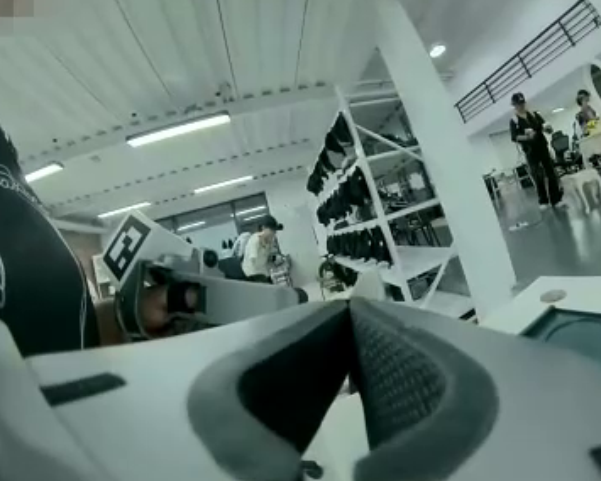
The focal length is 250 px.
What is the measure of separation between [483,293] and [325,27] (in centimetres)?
260.3

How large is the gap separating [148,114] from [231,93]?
3.350 feet

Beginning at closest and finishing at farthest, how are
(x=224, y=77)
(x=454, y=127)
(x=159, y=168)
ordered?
(x=454, y=127)
(x=224, y=77)
(x=159, y=168)

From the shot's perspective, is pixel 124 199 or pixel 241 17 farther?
pixel 124 199

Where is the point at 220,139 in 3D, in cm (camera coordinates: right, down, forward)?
(-129.8, -151.9, 379.2)

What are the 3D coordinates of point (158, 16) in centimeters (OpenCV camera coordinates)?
(-116.9, -155.3, 136.1)

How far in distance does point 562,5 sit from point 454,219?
22.384 ft

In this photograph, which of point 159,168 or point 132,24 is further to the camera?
point 159,168

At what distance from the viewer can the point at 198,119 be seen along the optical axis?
2.394 metres

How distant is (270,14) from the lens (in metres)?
1.595

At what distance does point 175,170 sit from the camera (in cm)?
453.9

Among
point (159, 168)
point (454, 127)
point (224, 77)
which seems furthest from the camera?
point (159, 168)

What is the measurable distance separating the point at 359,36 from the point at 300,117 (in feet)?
6.246

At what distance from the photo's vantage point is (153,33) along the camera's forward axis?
1506mm

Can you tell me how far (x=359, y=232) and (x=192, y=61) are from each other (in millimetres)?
2181

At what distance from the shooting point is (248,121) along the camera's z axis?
3410 millimetres

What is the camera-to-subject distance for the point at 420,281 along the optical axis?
2300mm

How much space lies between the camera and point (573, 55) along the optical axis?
8.363ft

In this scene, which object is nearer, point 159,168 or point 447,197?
point 447,197

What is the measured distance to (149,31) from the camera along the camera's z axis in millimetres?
1478

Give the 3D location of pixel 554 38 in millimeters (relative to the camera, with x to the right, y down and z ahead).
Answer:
(5748, -4342, 2762)

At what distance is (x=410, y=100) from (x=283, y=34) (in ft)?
4.561

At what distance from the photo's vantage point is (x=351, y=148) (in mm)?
1896
